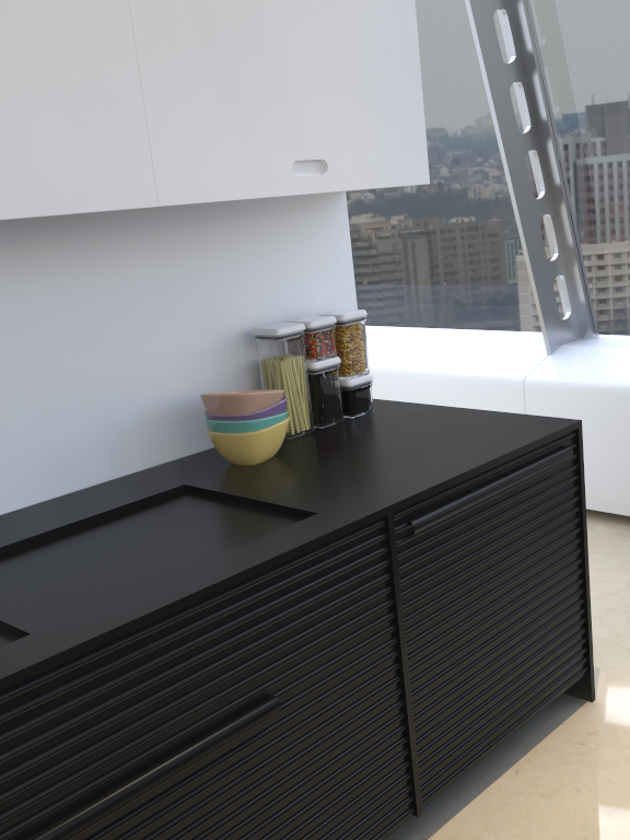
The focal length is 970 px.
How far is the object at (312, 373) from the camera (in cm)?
285.0
